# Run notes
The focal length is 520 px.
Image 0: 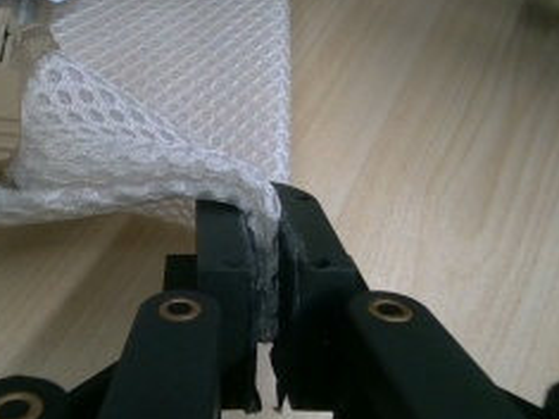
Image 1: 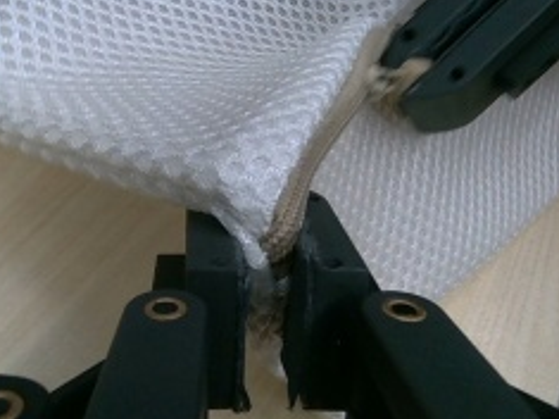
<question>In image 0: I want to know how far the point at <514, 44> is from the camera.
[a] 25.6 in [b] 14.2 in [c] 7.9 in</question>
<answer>[c]</answer>
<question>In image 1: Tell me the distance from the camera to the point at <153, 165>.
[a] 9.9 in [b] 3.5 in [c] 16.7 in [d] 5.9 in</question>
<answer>[b]</answer>
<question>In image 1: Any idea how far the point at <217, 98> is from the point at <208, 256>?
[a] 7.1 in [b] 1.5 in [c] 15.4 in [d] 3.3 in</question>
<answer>[b]</answer>
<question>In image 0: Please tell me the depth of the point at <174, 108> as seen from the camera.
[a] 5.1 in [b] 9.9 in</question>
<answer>[a]</answer>
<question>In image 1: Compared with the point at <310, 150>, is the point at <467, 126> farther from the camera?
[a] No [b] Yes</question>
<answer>[b]</answer>
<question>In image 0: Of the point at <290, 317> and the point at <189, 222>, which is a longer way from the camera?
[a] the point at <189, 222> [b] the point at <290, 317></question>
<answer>[a]</answer>
